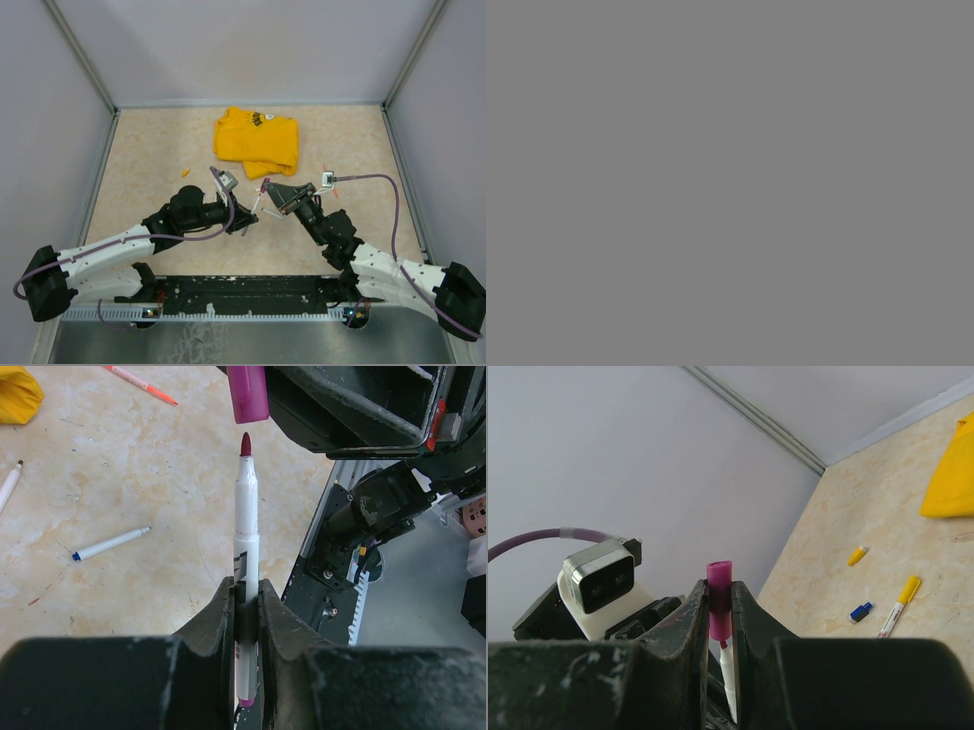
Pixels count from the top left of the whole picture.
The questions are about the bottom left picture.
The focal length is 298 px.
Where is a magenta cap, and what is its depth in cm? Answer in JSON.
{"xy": [248, 396], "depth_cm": 8.4}
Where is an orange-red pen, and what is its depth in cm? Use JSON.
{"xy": [134, 379], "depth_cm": 40.3}
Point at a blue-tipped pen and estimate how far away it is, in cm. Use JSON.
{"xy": [110, 542], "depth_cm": 30.9}
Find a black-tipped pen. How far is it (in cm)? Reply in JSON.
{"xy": [7, 487], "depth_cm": 28.0}
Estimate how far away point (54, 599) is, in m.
0.271
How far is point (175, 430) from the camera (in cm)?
41.2
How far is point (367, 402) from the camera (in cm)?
9.8
